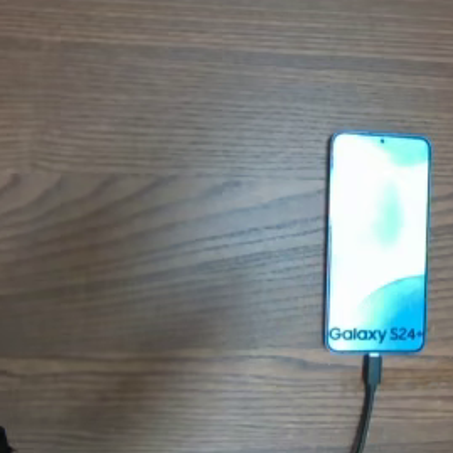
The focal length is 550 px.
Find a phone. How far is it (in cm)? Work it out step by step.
Position in the image: (379, 162)
Edge pixels: (374, 350), (380, 133)
Size in the image = sqrt((380 - 374)**2 + (350 - 133)**2) = 217 px
Physical size ~ 15.6 cm
Depth = focal length * physical size / size in the image = 550 * 15.6 / 217 = 39.5 cm
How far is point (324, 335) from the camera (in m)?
0.397
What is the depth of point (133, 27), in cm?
37.2
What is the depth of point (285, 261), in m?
0.392
